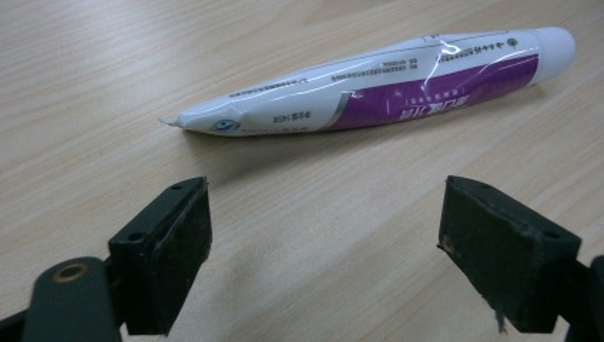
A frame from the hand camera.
<question>From where this photo was taken, how far away is the tube at [378, 84]? Roughly is fine.</question>
<answer>~14 cm</answer>
<question>Can you estimate how long the tube at [378, 84] is? Roughly is fine.</question>
<answer>~19 cm</answer>
<question>Quick check: width of the tube at [378, 84]? Roughly is fine.</question>
<answer>~3 cm</answer>
